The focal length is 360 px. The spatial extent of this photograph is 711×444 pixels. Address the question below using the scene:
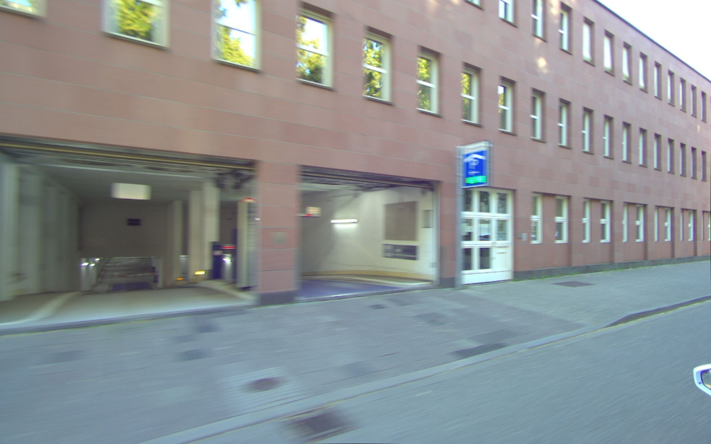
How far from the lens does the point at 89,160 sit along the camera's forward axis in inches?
321

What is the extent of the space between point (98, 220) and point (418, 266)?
21720mm

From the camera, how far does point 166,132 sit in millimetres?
5648

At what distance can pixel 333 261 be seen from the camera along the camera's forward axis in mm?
13649

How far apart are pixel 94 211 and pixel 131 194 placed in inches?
688

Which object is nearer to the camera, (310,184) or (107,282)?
(310,184)

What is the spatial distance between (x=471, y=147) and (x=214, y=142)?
5568 millimetres

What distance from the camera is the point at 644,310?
6.98 metres

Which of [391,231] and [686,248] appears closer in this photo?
[391,231]

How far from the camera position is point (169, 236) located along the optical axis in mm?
21842

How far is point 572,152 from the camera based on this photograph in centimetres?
1228

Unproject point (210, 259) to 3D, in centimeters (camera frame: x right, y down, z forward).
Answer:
(-442, 100, 1089)

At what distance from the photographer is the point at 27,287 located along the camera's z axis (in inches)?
367

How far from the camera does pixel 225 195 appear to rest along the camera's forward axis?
17.6 metres

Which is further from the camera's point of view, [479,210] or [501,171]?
[479,210]

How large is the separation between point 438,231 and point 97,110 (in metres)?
6.99

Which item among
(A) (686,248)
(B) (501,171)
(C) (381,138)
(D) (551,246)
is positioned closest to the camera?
(C) (381,138)

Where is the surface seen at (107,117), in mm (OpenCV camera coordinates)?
(-3587, -1486, 5227)

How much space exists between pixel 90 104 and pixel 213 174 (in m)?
4.40

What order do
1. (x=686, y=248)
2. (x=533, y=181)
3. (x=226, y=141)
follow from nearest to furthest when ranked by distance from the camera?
(x=226, y=141), (x=533, y=181), (x=686, y=248)

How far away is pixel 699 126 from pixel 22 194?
94.3ft

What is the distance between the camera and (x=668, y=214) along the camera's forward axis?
56.2 feet

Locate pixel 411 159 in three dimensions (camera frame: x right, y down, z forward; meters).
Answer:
(1.23, -1.44, 8.34)
